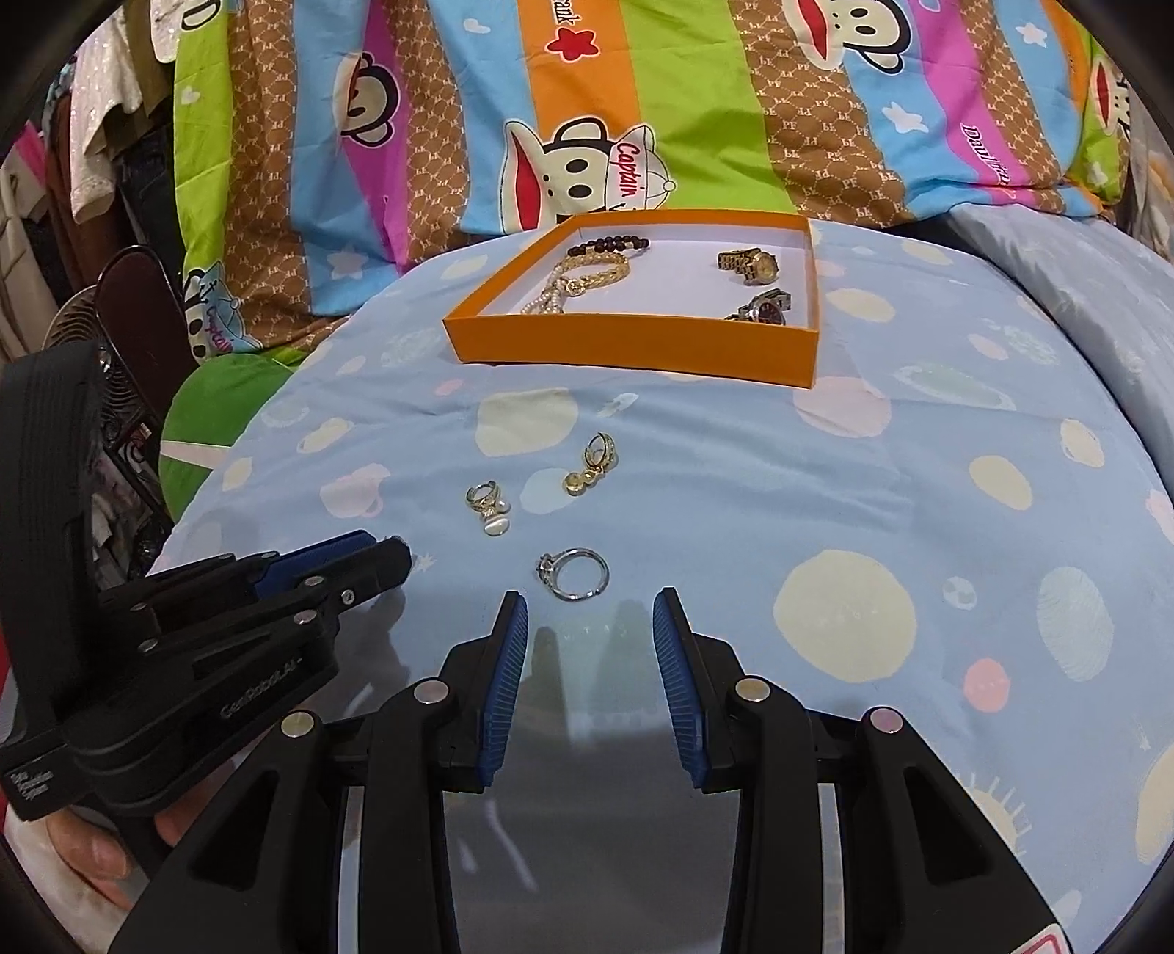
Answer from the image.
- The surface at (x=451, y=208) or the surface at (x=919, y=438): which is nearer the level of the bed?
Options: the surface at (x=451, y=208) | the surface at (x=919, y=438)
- the surface at (x=919, y=438)
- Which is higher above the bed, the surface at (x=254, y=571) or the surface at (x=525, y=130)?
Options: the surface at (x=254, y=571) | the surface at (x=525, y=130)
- the surface at (x=525, y=130)
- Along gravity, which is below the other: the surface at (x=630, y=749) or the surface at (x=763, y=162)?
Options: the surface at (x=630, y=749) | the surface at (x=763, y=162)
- the surface at (x=630, y=749)
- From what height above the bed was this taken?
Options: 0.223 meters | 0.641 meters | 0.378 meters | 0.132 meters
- 0.132 meters
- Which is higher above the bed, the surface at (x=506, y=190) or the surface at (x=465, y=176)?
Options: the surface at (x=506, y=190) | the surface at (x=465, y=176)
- the surface at (x=465, y=176)
